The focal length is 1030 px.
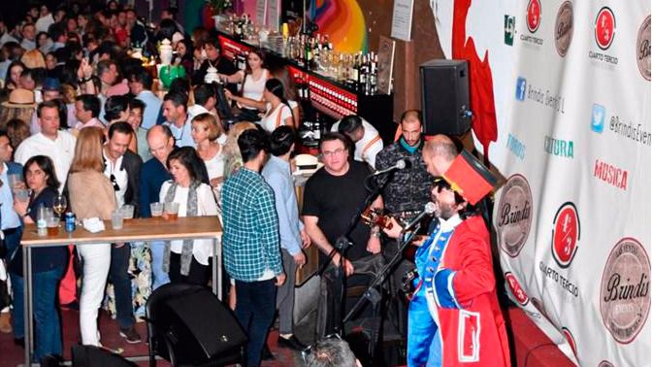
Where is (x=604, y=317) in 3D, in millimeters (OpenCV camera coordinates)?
(1267, 612, 4688)

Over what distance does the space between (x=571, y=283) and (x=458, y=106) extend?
1502 mm

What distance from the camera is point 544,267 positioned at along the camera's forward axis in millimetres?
5375

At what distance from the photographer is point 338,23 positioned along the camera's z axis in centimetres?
1034

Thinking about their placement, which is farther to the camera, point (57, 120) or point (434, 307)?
point (57, 120)

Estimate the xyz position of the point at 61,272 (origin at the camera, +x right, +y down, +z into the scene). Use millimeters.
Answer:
(-1452, 487, 5645)

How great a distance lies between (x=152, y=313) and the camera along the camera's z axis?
16.8 feet

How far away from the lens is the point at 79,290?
6.52 meters

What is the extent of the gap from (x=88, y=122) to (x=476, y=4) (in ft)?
8.95

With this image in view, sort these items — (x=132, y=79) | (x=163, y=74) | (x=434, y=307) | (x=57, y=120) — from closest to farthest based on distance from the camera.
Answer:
1. (x=434, y=307)
2. (x=57, y=120)
3. (x=132, y=79)
4. (x=163, y=74)

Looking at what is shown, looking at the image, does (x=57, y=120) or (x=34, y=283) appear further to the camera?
(x=57, y=120)

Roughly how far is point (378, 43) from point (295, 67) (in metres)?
1.55

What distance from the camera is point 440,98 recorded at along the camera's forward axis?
6.14 m

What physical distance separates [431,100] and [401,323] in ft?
4.37

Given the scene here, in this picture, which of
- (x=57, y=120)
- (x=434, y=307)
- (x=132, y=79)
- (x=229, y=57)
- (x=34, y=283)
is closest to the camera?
(x=434, y=307)

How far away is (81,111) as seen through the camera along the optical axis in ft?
23.0

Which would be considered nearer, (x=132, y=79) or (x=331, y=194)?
(x=331, y=194)

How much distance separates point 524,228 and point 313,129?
133 inches

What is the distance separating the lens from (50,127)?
6590 millimetres

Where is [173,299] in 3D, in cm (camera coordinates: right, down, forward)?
(-76, 57, 510)

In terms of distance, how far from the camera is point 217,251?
570cm

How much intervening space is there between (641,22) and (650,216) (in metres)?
0.82

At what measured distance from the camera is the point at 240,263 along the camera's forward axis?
17.9 ft
